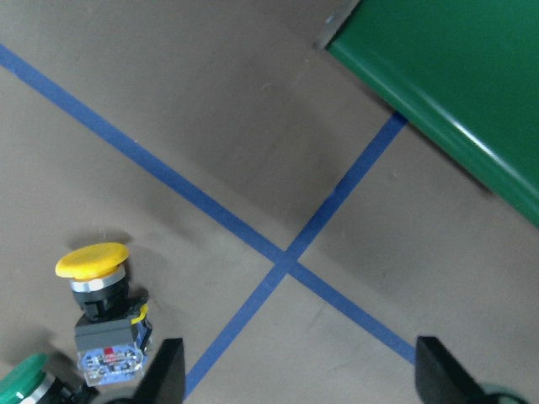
(1) Question for the scene: gripper goes 10 cm ahead in its facing direction — is the yellow button located at <94, 261> still beyond it?
(a) Yes
(b) No
Solution: b
(2) Shift needed to aim at the yellow button located at <94, 261>, excluding any forward motion?
(a) 11.0 cm to the left, 2.0 cm up
(b) 11.0 cm to the right, 2.0 cm up
Solution: a
